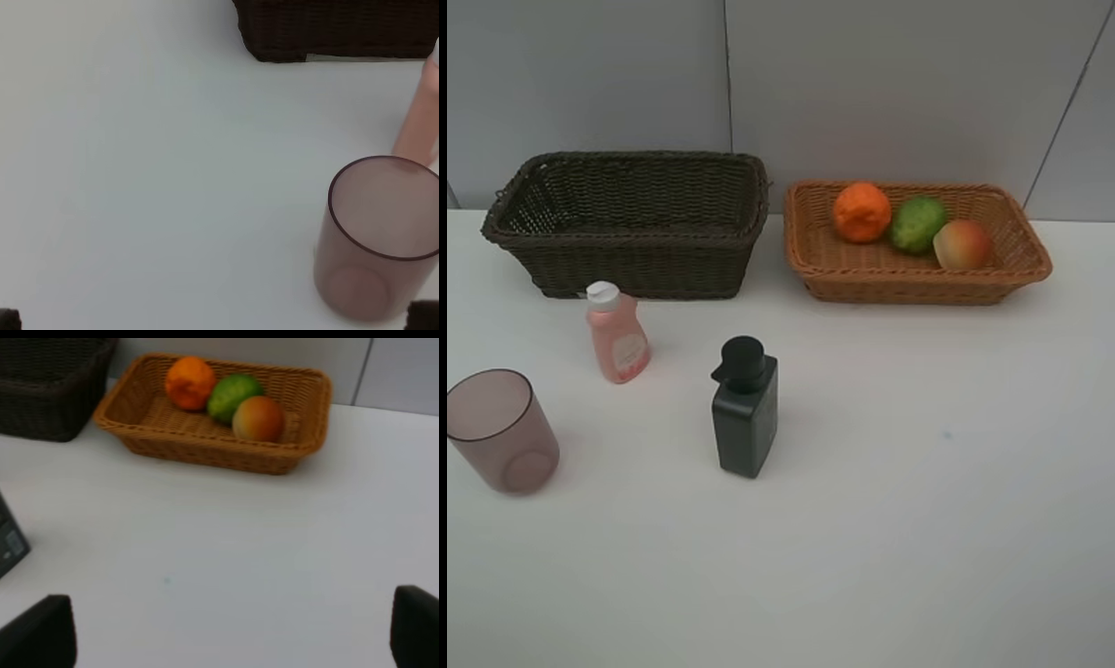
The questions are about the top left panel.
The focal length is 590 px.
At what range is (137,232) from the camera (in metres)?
0.430

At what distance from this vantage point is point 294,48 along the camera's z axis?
538 mm

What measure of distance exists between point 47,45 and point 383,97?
1.043 feet

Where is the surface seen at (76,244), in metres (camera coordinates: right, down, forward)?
(-0.103, 0.058, 0.423)

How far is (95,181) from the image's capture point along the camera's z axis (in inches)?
18.17

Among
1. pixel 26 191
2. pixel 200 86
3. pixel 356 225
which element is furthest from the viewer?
pixel 200 86

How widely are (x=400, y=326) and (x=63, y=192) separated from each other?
25.9 cm

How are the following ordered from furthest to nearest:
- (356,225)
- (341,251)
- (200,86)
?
(200,86) > (356,225) > (341,251)

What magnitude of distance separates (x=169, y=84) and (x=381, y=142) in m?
0.190

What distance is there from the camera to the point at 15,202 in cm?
44.8

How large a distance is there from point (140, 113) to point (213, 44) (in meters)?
0.113

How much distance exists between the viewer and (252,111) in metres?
0.513

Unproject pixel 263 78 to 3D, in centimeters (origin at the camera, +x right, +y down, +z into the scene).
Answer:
(4.0, -7.9, 54.0)

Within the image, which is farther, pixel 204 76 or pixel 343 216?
pixel 204 76

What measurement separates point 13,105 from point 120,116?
9.6 centimetres

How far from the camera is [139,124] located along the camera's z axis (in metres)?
0.503

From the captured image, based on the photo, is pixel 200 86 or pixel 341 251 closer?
pixel 341 251

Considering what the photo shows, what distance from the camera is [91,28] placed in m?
0.590

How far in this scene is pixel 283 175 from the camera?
466mm

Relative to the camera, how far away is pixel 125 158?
47.7cm

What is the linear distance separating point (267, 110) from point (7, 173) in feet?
0.731

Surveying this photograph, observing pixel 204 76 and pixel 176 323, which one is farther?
pixel 204 76

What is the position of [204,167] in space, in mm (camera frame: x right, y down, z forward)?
(-12, 2, 472)
